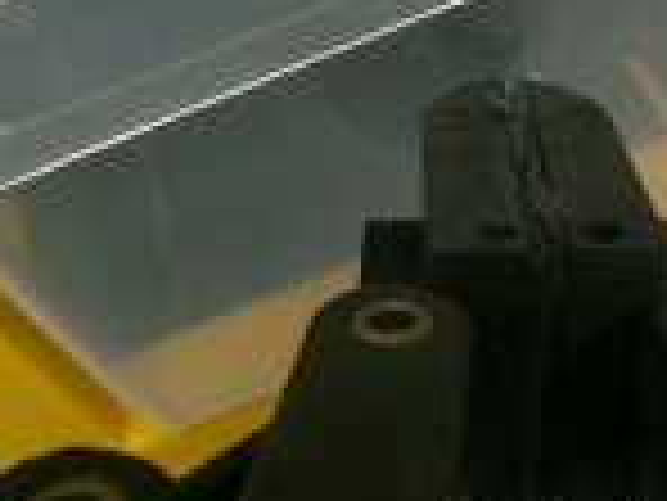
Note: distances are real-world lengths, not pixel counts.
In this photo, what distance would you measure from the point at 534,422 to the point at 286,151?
3.8cm

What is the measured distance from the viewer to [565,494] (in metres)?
0.085

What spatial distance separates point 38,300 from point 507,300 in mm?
61

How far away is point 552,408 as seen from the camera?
8.2 centimetres

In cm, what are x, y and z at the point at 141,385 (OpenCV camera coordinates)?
(-2.3, 1.6, 12.7)

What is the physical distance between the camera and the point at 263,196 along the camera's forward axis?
101 mm

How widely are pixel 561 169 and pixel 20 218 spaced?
5.8cm

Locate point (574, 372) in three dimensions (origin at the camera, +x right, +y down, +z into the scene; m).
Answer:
(0.020, 0.010, 0.080)

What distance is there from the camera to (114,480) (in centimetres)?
6.4

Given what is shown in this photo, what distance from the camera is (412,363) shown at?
0.228ft

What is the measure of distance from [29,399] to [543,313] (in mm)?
73

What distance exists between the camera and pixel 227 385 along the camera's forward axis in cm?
12.8

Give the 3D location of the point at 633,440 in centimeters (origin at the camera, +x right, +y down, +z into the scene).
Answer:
(2.5, 1.6, 8.2)

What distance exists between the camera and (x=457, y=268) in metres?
0.078

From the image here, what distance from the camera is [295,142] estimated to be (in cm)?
9.9

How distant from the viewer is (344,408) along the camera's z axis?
65mm
